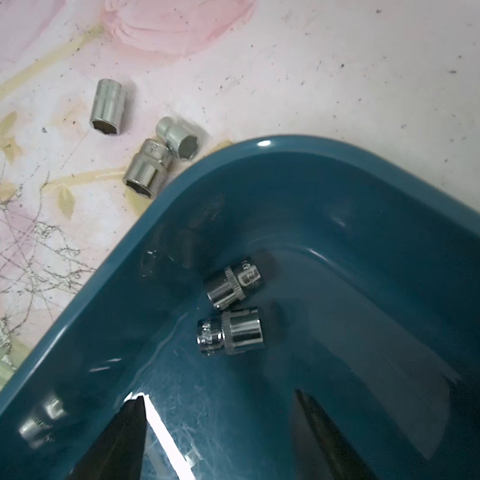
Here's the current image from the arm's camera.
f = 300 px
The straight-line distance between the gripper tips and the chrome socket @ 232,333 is 4 centimeters.
